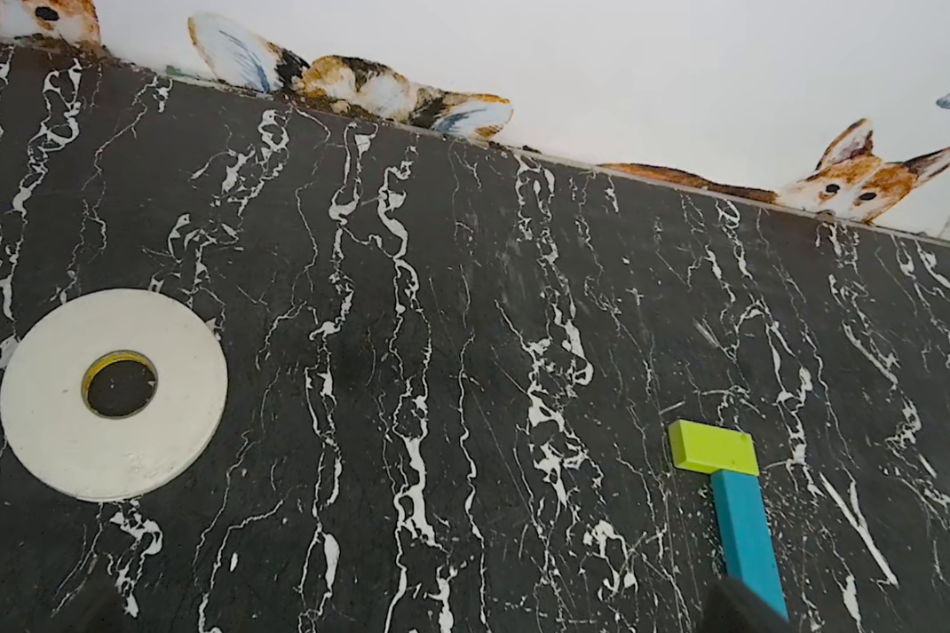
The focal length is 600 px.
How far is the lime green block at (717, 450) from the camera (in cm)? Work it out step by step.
Physical span ≈ 6.4 cm
Opposite edges: (670, 443), (755, 457)
Apparent span = sqrt((755 - 670)^2 + (457 - 443)^2) = 86 px
Distance = focal length * physical span / apparent span = 600 * 6.4 / 86 = 44.7 cm
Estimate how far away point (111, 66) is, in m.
0.49
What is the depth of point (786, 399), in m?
0.49
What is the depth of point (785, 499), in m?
0.44
